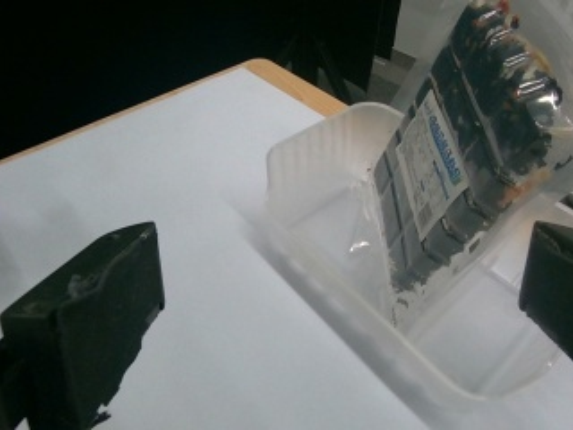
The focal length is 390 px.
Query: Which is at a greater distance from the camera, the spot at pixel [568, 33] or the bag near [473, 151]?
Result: bag near [473, 151]
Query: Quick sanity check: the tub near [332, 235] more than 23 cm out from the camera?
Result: Yes.
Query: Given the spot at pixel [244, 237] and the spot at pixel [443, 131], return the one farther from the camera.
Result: spot at pixel [244, 237]
